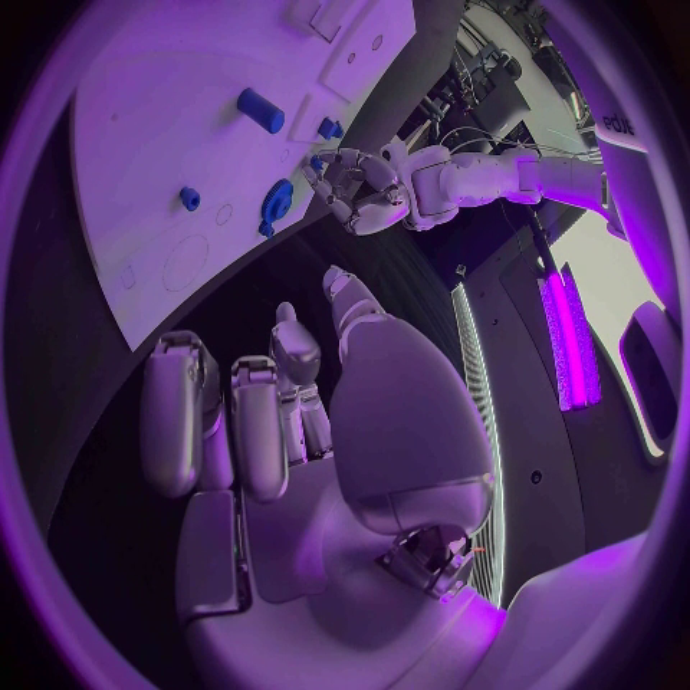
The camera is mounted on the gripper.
How distant is the blue gear at pixel [275, 206] from the point at [316, 164]? (Unit: inches) Leave out the unit.
Answer:
3.2
Check: the blue gear at pixel [275, 206] nearer than 20 in to camera?
Answer:
Yes
Depth reading at the point at [224, 160]? (Unit: inches) Leave out the unit.
Answer:
5.0
the depth at the point at [207, 200]? (Unit: inches) Leave out the unit.
Answer:
5.6
Which is at a greater distance from the camera, the point at [186, 265] or the point at [316, 164]?
Answer:
point at [316, 164]
The point at [459, 318] vs the point at [258, 243]: is the first one nearer the camera?
Answer:
No
Please determine how far apart the point at [258, 243] and the point at [459, 318] are. (Unit: inches) Leave out the unit.
Answer:
127.3
what is distance of the point at [357, 137] to the camera
(Unit: inches) Leave out the unit.
Answer:
13.4
